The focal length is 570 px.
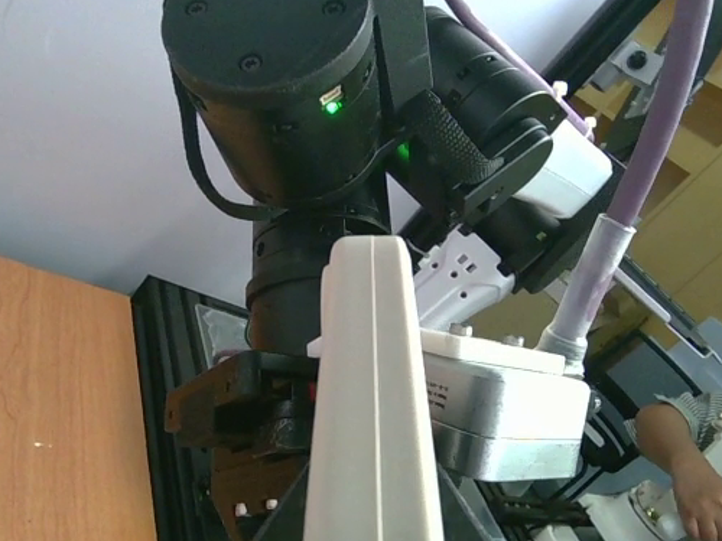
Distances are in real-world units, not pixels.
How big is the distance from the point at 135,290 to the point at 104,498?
0.322 metres

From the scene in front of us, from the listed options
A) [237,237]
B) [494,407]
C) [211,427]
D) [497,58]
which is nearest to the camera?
[494,407]

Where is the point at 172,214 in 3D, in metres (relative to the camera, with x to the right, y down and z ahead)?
(-0.224, -0.067, 0.675)

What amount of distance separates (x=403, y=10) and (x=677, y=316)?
1.745 ft

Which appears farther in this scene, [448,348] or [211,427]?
[211,427]

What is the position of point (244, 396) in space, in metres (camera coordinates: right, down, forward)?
(-0.032, 0.035, 0.156)

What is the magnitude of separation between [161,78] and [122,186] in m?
0.132

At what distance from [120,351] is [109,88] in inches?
10.45

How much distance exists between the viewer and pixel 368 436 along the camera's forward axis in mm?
63

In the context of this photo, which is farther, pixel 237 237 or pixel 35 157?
pixel 237 237

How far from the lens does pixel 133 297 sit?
705mm

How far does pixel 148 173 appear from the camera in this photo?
632mm

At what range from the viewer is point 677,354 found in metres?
2.961

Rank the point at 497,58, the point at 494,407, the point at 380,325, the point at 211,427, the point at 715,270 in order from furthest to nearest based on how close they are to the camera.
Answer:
the point at 715,270 → the point at 497,58 → the point at 211,427 → the point at 494,407 → the point at 380,325

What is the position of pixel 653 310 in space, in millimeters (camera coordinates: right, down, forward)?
(306, 42, 585)

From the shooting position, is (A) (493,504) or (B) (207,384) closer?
(B) (207,384)

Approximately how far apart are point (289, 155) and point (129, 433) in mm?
441

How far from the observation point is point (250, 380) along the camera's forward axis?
157 mm

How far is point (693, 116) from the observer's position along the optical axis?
348.1cm

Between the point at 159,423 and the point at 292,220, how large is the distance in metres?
0.414

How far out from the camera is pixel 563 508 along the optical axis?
0.956m

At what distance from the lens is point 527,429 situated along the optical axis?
121mm

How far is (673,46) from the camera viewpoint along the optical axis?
0.126 metres
